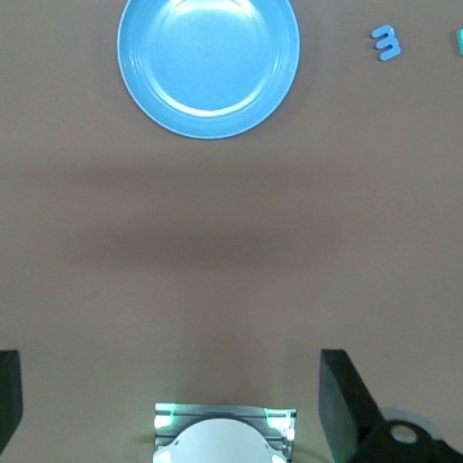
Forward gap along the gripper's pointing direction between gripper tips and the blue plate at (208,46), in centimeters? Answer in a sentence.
Along the gripper's pointing direction, the blue plate at (208,46) lies ahead of the fingertips by 41.6 cm.

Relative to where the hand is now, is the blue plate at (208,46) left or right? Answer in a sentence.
The blue plate at (208,46) lies to the gripper's right.

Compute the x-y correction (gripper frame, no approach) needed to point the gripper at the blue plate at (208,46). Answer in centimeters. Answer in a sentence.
The in-plane displacement from the gripper axis to the blue plate at (208,46) amounts to 1.4 cm to the right and 16.3 cm up.

